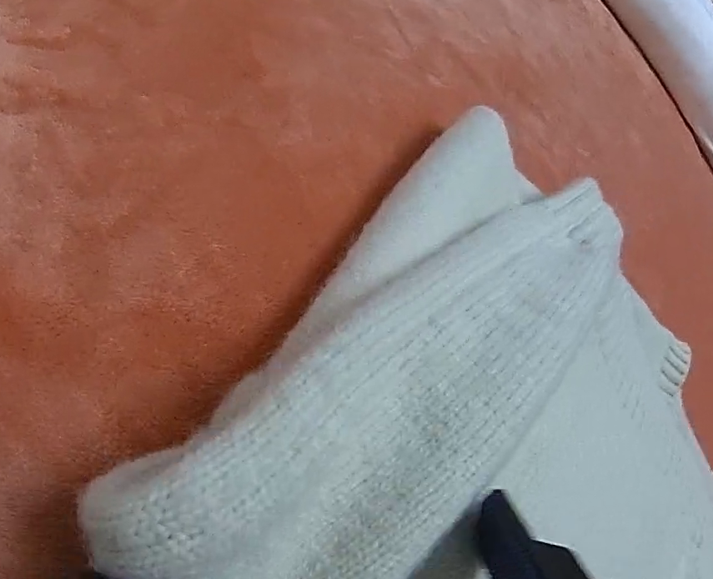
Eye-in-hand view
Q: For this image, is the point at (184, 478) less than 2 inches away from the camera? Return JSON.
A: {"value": false}
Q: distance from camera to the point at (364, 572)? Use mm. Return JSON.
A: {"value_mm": 94}
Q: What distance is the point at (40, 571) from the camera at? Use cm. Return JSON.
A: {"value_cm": 8.1}
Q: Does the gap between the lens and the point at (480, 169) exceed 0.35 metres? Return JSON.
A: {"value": false}
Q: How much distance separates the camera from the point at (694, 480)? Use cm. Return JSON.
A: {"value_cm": 24.5}
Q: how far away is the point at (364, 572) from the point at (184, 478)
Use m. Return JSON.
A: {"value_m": 0.044}
